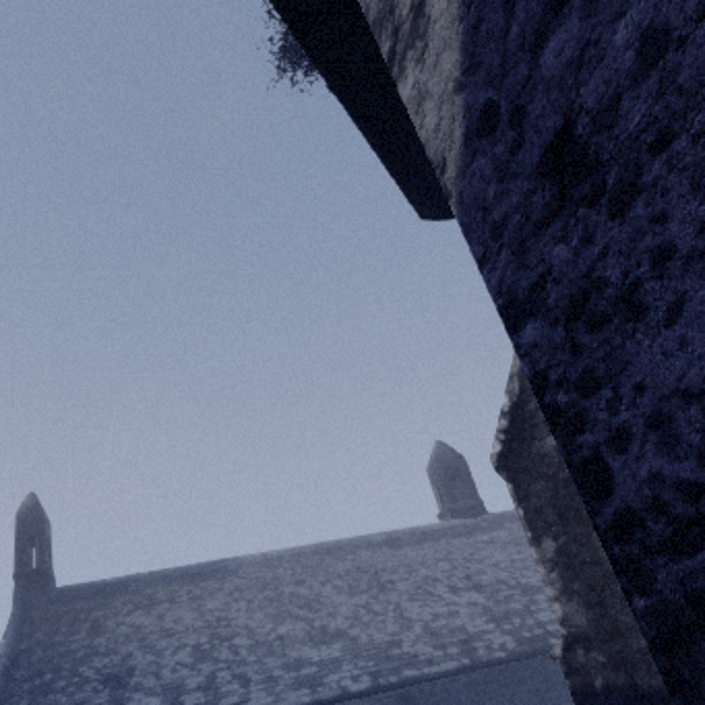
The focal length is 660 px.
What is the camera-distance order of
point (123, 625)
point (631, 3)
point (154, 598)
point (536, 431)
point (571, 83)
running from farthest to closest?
point (154, 598) > point (123, 625) > point (536, 431) > point (571, 83) > point (631, 3)

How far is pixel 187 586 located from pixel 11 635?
21.3 ft

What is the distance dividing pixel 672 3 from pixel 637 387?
137 centimetres

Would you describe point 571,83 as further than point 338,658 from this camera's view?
No

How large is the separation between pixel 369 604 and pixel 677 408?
2349 cm

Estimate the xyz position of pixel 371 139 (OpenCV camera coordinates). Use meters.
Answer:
(0.15, -2.18, 6.90)

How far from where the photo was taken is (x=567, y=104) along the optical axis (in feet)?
9.70

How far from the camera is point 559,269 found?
10.2 feet

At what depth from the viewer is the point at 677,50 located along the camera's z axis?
2423 mm

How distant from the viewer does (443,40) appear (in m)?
3.87

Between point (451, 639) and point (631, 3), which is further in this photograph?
point (451, 639)

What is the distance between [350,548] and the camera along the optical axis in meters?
28.6

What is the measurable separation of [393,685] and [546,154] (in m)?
20.3

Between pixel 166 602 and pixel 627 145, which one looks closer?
pixel 627 145

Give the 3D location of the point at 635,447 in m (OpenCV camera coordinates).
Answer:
(1.11, 0.38, 2.77)

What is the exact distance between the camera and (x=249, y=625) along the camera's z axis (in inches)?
901

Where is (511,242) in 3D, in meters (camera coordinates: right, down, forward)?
(0.77, -0.54, 3.43)

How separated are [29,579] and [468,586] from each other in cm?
1685

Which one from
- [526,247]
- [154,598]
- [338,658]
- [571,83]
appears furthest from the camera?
[154,598]

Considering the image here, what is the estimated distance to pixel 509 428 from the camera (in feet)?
22.5

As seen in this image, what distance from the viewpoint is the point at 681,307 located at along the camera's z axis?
8.22 ft

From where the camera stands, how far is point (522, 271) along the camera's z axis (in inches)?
133

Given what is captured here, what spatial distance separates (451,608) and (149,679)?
1069 centimetres
